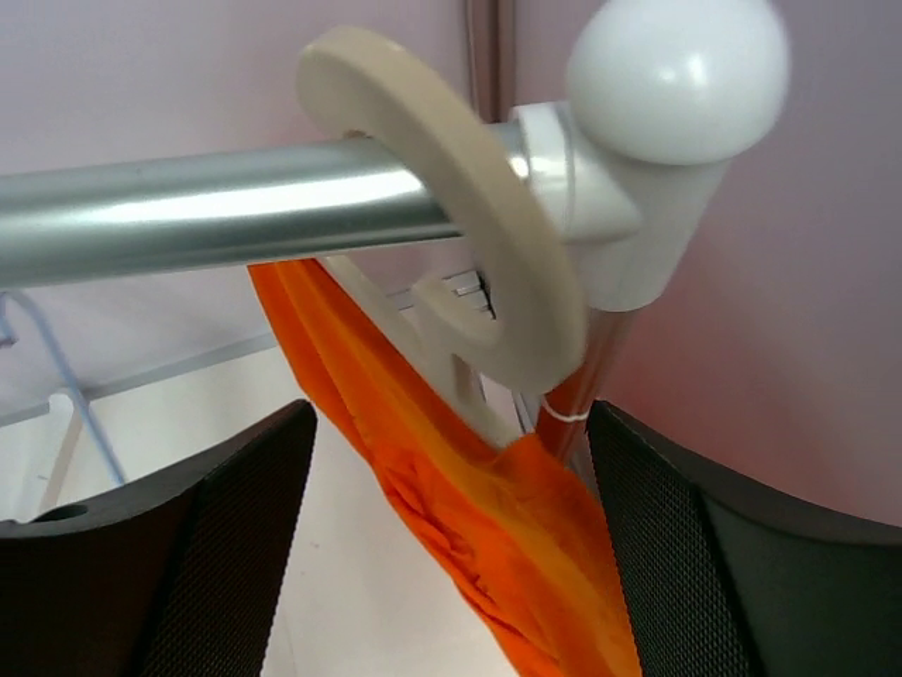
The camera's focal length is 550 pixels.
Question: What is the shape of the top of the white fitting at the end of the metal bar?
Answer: The top of the white fitting is rounded, like a ball.

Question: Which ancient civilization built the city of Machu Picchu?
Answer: Machu Picchu was built by the Inca civilization.

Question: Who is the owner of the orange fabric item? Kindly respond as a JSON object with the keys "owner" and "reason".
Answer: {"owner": null, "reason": "The photograph does not show who owns the orange fabric item."}

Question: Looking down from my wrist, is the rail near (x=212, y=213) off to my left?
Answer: yes

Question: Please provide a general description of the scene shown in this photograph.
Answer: A beige hanger holding a bright orange garment is hooked over a silver metal rail, which meets a white fitting with a rounded top. Two dark, textured gripper fingers extend into the view from the lower left and lower right. The background consists of pale surfaces, with a light blue, wire-like item at the left.

